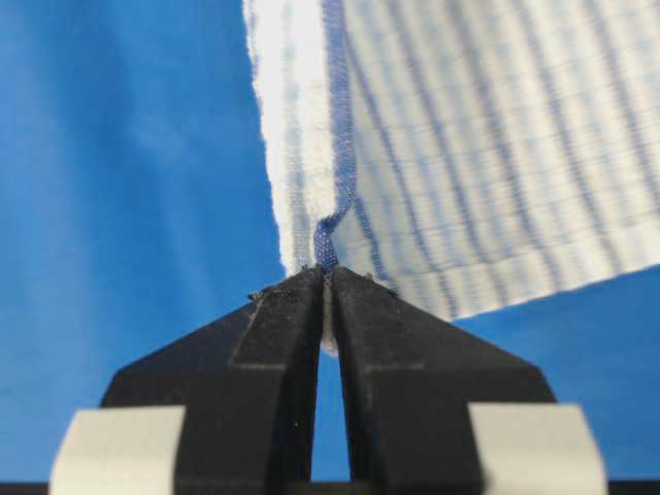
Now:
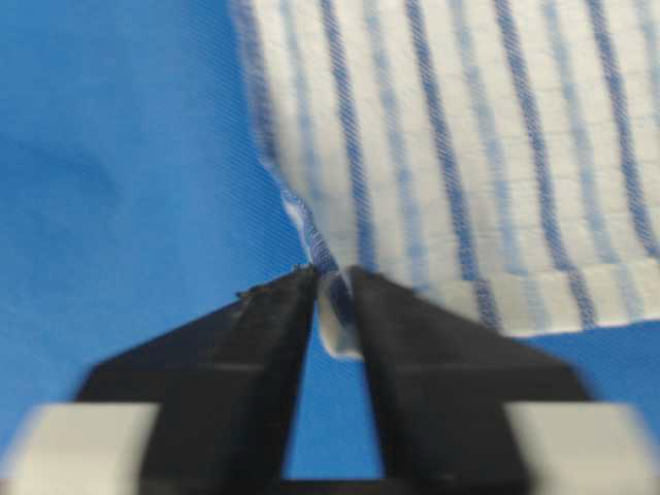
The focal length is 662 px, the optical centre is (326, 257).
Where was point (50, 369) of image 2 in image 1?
out of view
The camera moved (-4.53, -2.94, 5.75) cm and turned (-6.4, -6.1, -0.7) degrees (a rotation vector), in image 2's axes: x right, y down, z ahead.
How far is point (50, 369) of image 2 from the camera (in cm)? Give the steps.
Match in image 1: out of view, so can't triangulate
Depth ≈ 23.7 cm
